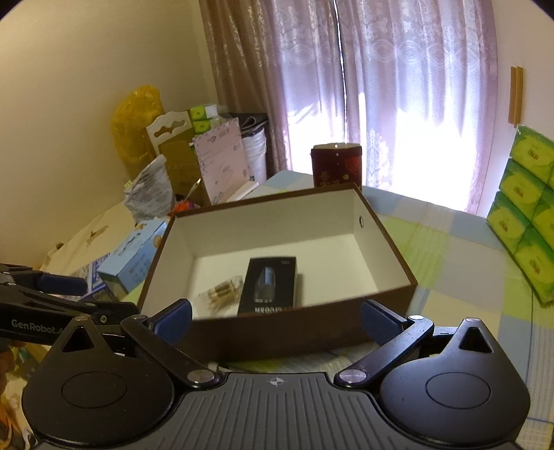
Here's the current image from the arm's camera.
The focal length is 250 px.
Question: Depth reading at pixel [192, 97]?
Answer: Approximately 163.6 cm.

Question: i need the depth for pixel [353, 80]
Answer: 118.3 cm or so.

Question: Distance of pixel [312, 107] from camera < 300 cm? Reply YES or NO.
Answer: YES

Question: Quick check: how far is pixel [460, 77] from pixel [203, 98]?
Answer: That's roughly 172.0 cm.

